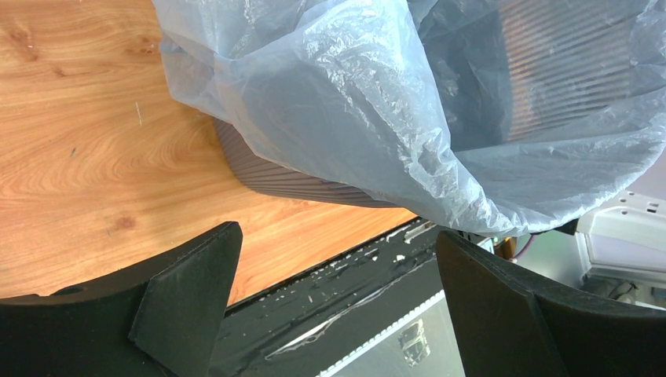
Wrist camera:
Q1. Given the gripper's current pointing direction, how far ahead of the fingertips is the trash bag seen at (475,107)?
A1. approximately 0.174 m

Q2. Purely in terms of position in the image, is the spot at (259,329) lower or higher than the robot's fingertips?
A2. lower

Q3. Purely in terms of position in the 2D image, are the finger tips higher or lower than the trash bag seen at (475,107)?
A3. lower

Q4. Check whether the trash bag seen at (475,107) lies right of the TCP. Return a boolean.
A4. true

